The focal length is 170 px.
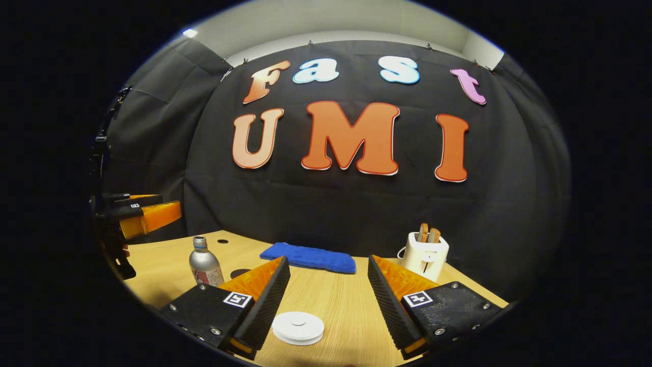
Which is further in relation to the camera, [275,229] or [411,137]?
[275,229]

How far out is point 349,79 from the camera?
63.2 centimetres

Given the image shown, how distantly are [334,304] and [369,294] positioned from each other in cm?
11.4

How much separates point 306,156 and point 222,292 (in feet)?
2.154

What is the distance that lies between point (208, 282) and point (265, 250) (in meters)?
0.433

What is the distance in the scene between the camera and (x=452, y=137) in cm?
48.3

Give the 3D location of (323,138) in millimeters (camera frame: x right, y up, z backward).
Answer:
(-15, 236, -660)

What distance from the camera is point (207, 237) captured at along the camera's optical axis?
2.079ft

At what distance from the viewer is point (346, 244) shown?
2.149 ft

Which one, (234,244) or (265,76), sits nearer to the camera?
(234,244)

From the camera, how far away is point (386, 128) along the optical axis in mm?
584

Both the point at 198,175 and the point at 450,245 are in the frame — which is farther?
the point at 198,175

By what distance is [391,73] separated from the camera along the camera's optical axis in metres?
0.565

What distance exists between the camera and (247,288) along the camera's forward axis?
0.272 feet

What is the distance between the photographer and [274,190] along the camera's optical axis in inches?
28.50

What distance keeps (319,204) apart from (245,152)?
507mm

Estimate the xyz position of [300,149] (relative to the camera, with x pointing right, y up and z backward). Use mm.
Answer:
(-117, 188, -686)

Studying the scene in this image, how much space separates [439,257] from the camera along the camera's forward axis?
326 mm

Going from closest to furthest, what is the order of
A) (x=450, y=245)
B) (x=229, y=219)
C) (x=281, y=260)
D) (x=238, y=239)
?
(x=281, y=260)
(x=450, y=245)
(x=238, y=239)
(x=229, y=219)

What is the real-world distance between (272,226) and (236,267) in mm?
316

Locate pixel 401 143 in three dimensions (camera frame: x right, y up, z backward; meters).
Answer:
(0.289, 0.193, -0.571)

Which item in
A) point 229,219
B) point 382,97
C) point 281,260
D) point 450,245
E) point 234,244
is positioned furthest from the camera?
point 229,219

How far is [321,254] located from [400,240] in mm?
334
